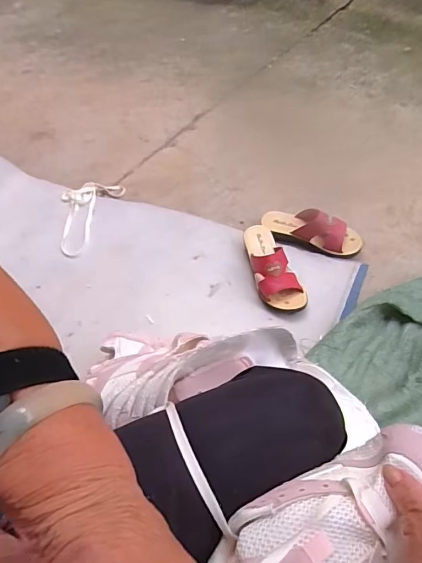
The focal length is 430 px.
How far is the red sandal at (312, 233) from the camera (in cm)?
96.1
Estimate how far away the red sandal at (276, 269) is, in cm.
90.1
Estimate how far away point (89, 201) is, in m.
1.042
